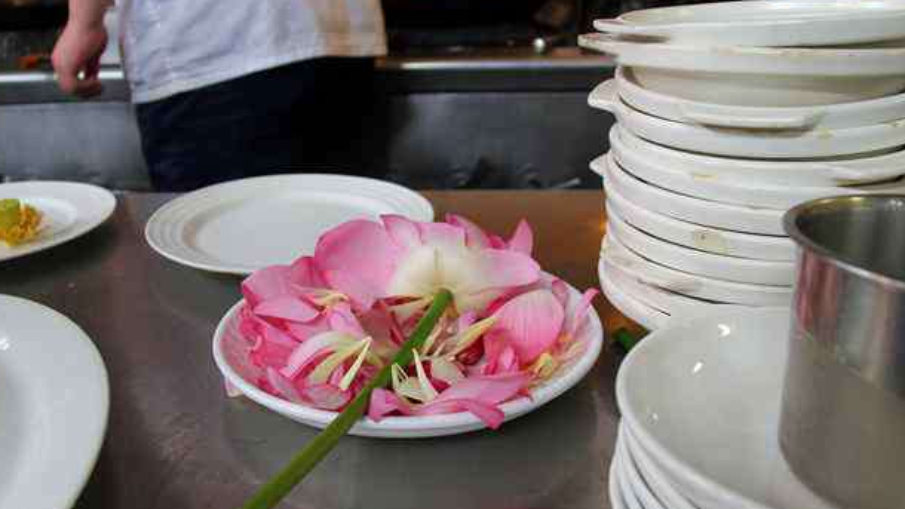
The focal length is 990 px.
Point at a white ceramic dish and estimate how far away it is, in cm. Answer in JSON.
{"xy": [420, 422], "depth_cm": 63.7}
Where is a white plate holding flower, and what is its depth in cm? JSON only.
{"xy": [367, 331], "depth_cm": 69.5}
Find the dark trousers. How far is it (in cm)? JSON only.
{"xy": [258, 123], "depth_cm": 147.2}
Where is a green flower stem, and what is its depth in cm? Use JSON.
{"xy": [337, 426], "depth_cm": 60.5}
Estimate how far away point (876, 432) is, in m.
0.533
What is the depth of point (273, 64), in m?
1.444
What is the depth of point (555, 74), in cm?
176.4
